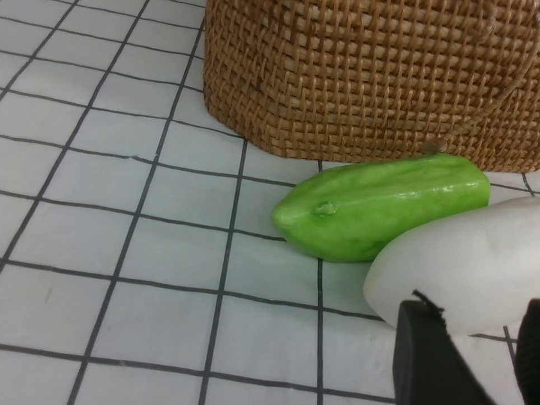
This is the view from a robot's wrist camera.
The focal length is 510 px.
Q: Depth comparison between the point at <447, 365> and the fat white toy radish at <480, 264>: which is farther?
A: the fat white toy radish at <480, 264>
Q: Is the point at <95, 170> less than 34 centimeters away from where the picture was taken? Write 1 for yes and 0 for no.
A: 1
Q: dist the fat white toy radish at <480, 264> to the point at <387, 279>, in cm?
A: 3.7 centimeters
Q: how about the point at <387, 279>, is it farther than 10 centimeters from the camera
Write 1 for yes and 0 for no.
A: 1
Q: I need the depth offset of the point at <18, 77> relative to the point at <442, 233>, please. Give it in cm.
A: 8.9 centimeters
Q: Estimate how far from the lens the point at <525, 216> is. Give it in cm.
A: 22.1 centimeters
